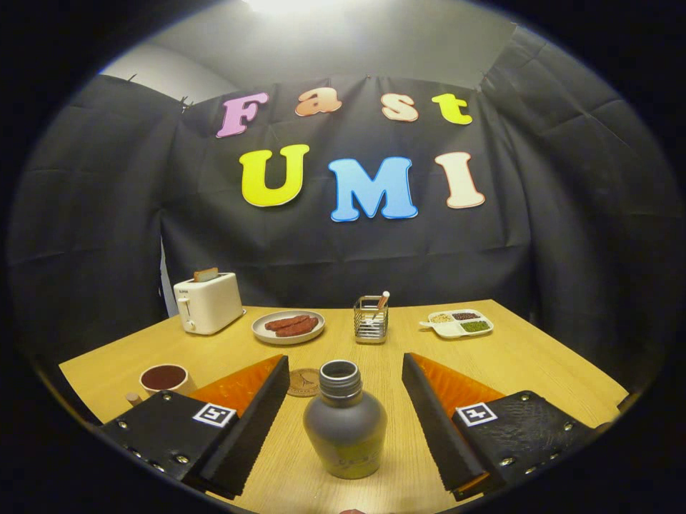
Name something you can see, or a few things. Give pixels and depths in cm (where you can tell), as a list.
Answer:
- wire holder (371, 320)
- squat grey bottle (344, 425)
- pale cup (165, 378)
- round wooden coaster (302, 383): 32.0 cm
- white toaster (208, 302): 56.7 cm
- wooden table (530, 356): 28.0 cm

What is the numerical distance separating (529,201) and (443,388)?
0.88 metres

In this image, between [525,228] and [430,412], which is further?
[525,228]

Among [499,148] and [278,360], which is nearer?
[278,360]

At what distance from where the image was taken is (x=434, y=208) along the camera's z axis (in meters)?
0.77

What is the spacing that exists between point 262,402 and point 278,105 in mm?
1259

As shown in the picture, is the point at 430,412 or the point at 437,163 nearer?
the point at 430,412

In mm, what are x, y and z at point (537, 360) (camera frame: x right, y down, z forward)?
(342, 204, 261)

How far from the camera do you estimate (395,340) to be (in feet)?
1.48

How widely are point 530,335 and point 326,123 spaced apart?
3.571 feet

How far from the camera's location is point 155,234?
932mm

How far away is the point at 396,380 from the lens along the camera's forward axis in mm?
309

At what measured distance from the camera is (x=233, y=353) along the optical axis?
1.439 feet

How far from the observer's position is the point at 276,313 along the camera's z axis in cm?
62.3

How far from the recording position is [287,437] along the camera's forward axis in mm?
195

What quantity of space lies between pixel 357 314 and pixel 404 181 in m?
0.58

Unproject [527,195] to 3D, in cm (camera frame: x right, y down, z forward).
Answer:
(67.8, -27.1, 64.1)

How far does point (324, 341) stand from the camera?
477mm
